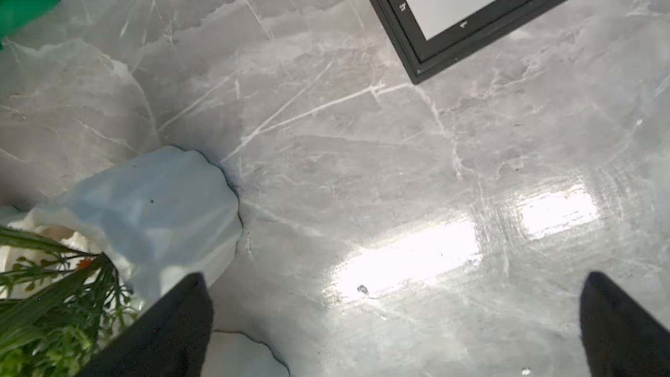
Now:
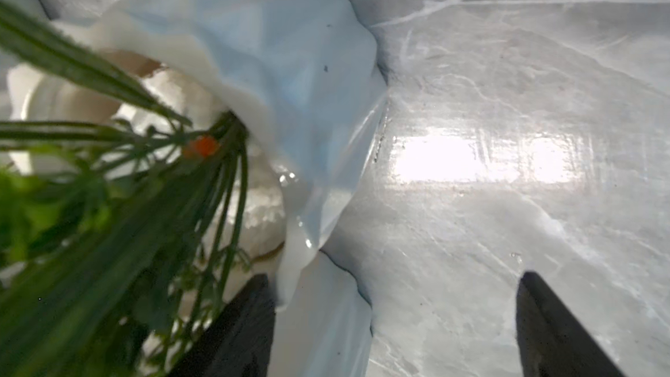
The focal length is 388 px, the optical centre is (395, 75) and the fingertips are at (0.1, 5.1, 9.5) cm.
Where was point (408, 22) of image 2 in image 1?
[236, 153]
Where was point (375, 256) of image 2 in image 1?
[275, 323]
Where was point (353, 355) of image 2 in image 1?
out of view
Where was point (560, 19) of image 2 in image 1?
[314, 122]
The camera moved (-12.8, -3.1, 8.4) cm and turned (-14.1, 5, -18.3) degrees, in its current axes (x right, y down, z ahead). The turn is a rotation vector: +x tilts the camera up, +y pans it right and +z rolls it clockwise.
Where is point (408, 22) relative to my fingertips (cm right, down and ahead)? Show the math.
Match in image 1: (236, 153)
Lens distortion: small
With the camera's turn undone = (236, 153) rotated by (14.1, -5, 18.3) degrees = (194, -2)
Disparity in x = 194 - 408 = -214 px
Pixels from centre = 194 - 395 = -201 px
Depth = (focal length · move right - pixels from centre · move ahead) / disparity = (388 · (-12.8) - (-201) · 8.4) / (-214) = (-4966.4 - (-1688.4)) / (-214) = -3278 / (-214) = 15.3 cm
Right of the camera = (x - centre x) · depth / focal length = (408 - 395) · 15.3 / 388 = 0.5 cm
Down from the camera = (y - centre y) · depth / focal length = (22 - 75) · 15.3 / 388 = -2.1 cm
From the fingertips = (right, down, depth) - fingertips = (0.5, -2.1, 15.3) - (0.1, 5.1, 9.5) = (0.4, -7.2, 5.8) cm
Between the fingers? no
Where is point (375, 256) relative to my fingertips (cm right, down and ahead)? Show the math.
Match in image 1: (275, 323)
Lens distortion: small
With the camera's turn undone = (275, 323) rotated by (14.1, -5, 18.3) degrees = (198, 163)
Disparity in x = 198 - 375 = -177 px
Pixels from centre = 198 - 395 = -197 px
Depth = (focal length · move right - pixels from centre · move ahead) / disparity = (388 · (-12.8) - (-197) · 8.4) / (-177) = (-4966.4 - (-1654.8)) / (-177) = -3311.6 / (-177) = 18.7 cm
Right of the camera ≈ -1.0 cm
Down from the camera ≈ 8.2 cm
From the fingertips = (right, down, depth) - fingertips = (-1.0, 8.2, 18.7) - (0.1, 5.1, 9.5) = (-1.1, 3.1, 9.2) cm
Between the fingers? no
